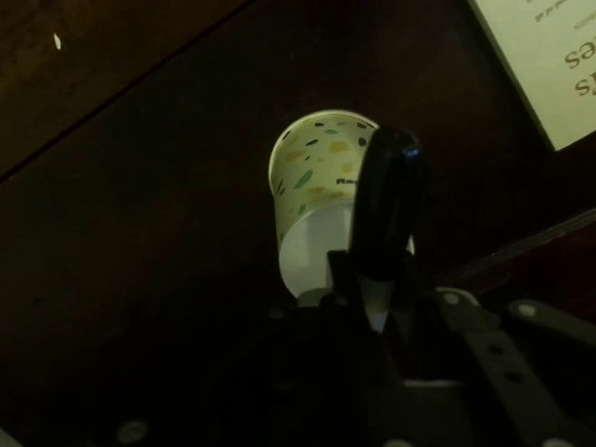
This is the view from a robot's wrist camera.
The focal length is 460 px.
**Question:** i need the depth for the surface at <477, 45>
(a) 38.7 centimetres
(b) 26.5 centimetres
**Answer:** b

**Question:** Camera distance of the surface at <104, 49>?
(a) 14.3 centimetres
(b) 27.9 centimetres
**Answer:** b

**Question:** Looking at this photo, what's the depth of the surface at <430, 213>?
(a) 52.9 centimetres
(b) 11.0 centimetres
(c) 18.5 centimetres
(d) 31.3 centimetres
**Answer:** d

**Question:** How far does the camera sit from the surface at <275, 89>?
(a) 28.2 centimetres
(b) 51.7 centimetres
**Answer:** a

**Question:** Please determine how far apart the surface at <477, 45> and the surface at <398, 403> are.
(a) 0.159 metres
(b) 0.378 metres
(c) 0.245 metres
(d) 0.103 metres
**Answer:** c

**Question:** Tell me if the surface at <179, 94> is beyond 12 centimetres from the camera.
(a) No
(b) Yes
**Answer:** b

